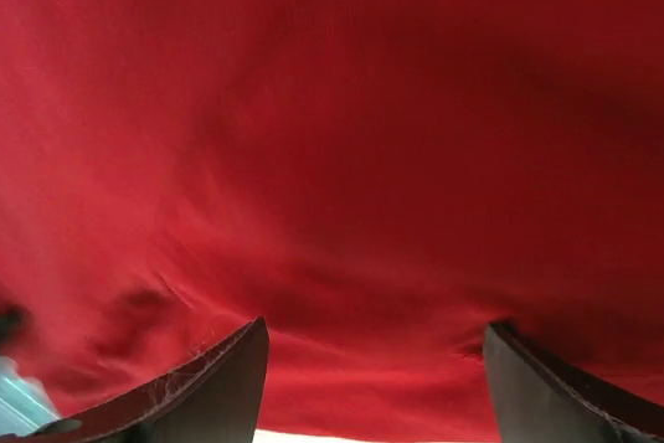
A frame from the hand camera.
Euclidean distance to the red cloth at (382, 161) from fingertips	5.3 cm
